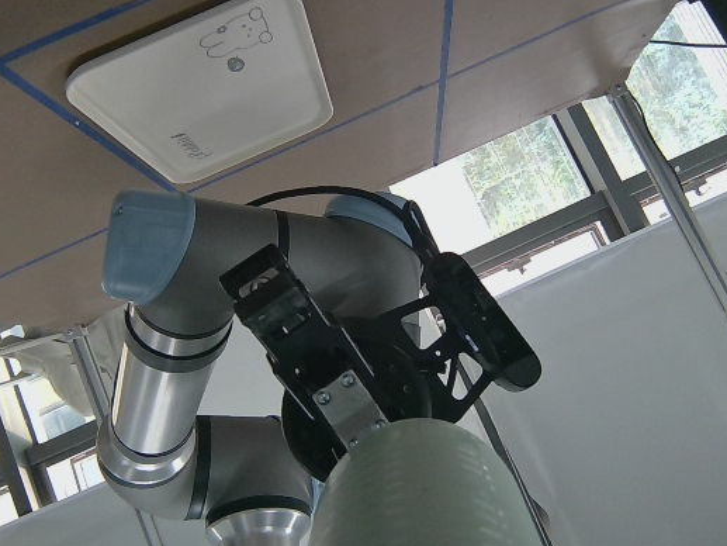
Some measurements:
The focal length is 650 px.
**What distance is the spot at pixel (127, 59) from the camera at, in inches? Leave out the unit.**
22.6

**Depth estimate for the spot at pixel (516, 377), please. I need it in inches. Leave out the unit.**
13.8

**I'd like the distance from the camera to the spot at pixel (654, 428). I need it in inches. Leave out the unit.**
90.8

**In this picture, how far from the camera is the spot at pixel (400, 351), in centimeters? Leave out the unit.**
36.6

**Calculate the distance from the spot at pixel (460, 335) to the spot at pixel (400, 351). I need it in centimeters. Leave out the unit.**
3.6

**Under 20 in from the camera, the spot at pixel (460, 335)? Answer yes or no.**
Yes.

